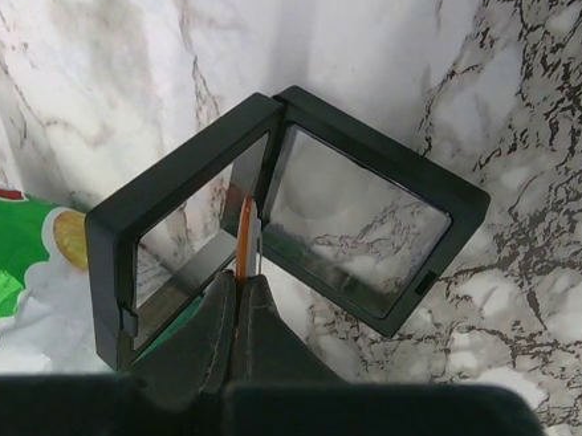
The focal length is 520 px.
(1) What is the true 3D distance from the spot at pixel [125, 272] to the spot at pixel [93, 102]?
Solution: approximately 12.8 cm
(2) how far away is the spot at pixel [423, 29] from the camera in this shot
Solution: approximately 13.1 cm
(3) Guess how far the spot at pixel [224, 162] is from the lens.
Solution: approximately 13.9 cm
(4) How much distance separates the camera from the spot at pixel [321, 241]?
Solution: approximately 19.4 cm
